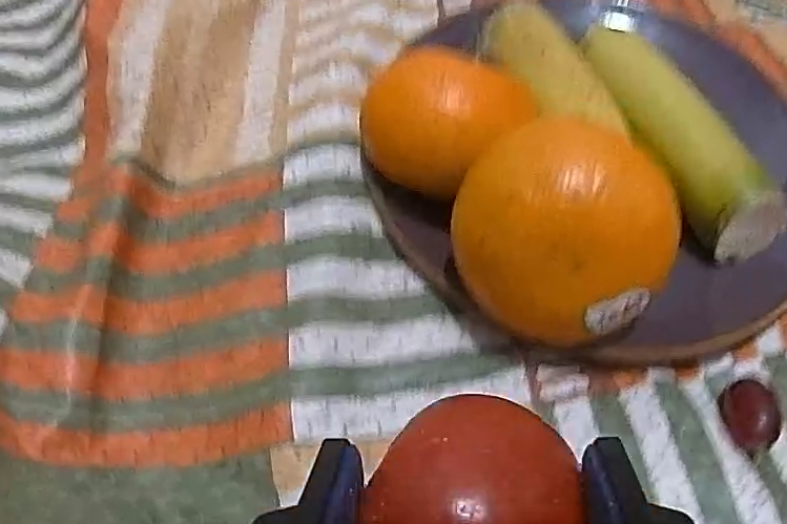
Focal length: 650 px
[request] Does hugging the left side of the frame give less or more clearance from the large round orange at (564, 218) than hugging the right side?
[reply] more
[request] If the small orange at (435, 105) were shoved straight toward the large round orange at (564, 218), which way would it slide in the camera's view, left or right?
[reply] right
[request] Applying a synthetic depth-of-field filter focused right near the lens, which would lose more detail, the large round orange at (564, 218) or the red tomato at (471, 522)?
[reply] the large round orange
[request] If y grows downward from the top of the photo, does the small orange at (435, 105) have a smaller y than the large round orange at (564, 218)?
[reply] yes
